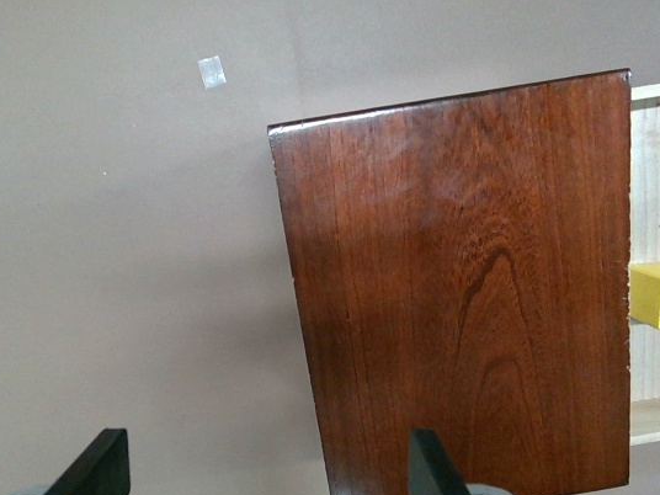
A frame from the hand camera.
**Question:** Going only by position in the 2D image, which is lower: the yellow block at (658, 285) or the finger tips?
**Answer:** the finger tips

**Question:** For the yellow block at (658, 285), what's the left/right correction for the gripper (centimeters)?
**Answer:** 32.0 centimeters right

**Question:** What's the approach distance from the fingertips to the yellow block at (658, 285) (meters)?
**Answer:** roughly 0.248 meters

